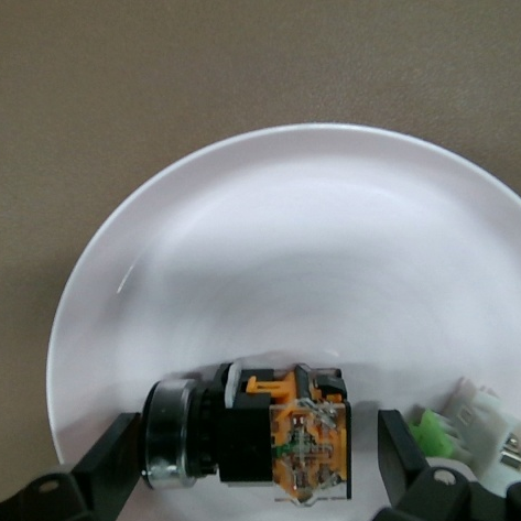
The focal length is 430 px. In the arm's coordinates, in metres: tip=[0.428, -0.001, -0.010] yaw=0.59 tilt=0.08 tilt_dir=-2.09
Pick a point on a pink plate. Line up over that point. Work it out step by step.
Pink plate: at (328, 241)
Going straight down, the gripper lands at: (259, 421)
Gap right in the image ≈ 0.026 m
Gap up in the image ≈ 0.070 m
Image right, in the arm's axes = (cos(yaw), sin(yaw)) = (cos(0.59), sin(0.59)) = (0.831, 0.556)
Image up, in the arm's axes = (-sin(yaw), cos(yaw)) = (-0.556, 0.831)
Move = gap right · image right + gap up · image up = 0.026 · (0.831, 0.556) + 0.070 · (-0.556, 0.831) = (-0.017, 0.073) m
New position = tip + move = (0.428, -0.001) + (-0.017, 0.073) = (0.411, 0.072) m
Distance to move = √((-0.017)² + 0.073²) = 0.075 m
Lined up to begin with (within 0.02 m)? 0.075 ≥ 0.02, so no
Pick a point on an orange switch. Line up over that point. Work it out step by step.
Orange switch: at (253, 435)
Going straight down, the gripper lands at: (259, 421)
Gap right in the image ≈ 0.003 m
Gap up in the image ≈ 0.011 m (as if seen from straight overhead; perspective puts the point's pixel below the landing spot)
Image right, in the arm's axes = (cos(yaw), sin(yaw)) = (cos(0.59), sin(0.59)) = (0.831, 0.556)
Image up, in the arm's axes = (-sin(yaw), cos(yaw)) = (-0.556, 0.831)
Move = gap right · image right + gap up · image up = 0.003 · (0.831, 0.556) + 0.011 · (-0.556, 0.831) = (-0.004, 0.011) m
New position = tip + move = (0.428, -0.001) + (-0.004, 0.011) = (0.424, 0.010) m
Distance to move = √((-0.004)² + 0.011²) = 0.012 m
Lined up to begin with (within 0.02 m)? 0.012 < 0.02, so yes
